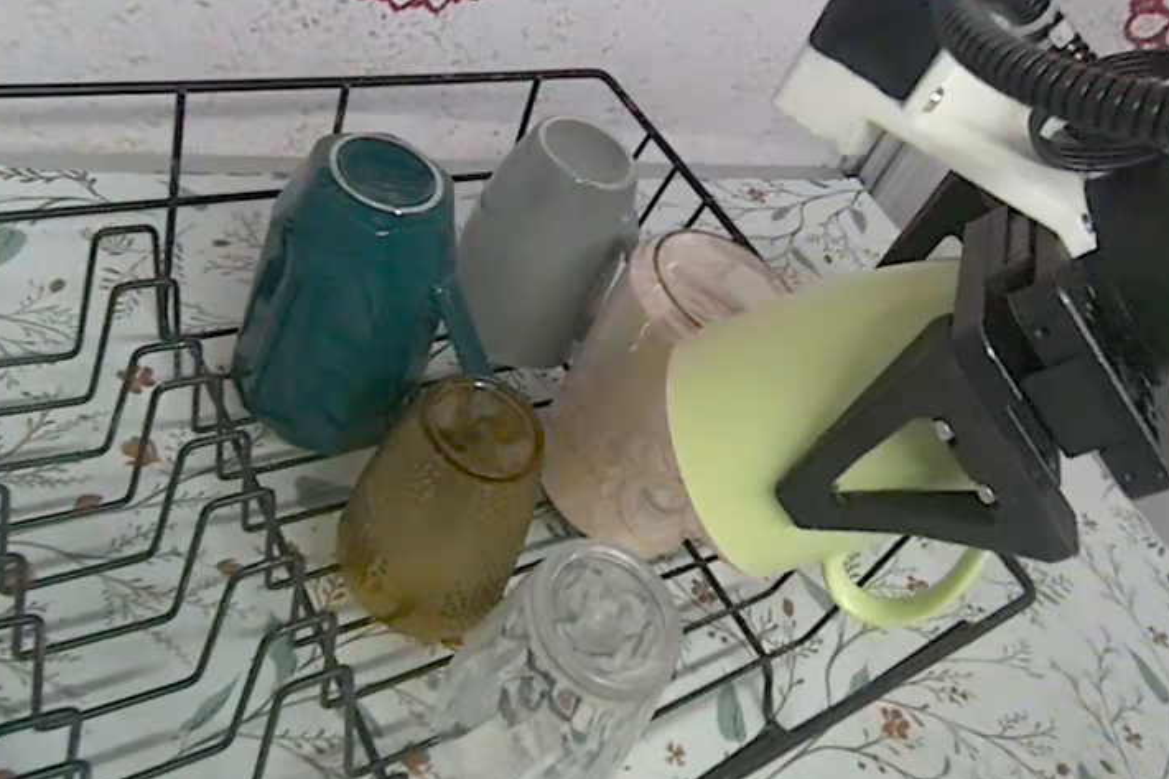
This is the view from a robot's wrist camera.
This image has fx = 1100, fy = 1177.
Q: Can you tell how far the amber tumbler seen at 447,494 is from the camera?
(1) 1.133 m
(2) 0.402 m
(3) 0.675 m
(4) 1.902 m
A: (2) 0.402 m
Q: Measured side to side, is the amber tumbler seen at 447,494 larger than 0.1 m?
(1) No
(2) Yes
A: (1) No
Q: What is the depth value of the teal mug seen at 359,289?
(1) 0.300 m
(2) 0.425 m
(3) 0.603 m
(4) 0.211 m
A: (2) 0.425 m
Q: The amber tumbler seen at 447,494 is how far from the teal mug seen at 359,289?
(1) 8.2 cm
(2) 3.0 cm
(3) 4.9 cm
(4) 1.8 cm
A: (1) 8.2 cm
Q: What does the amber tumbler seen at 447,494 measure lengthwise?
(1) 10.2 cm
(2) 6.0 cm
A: (1) 10.2 cm
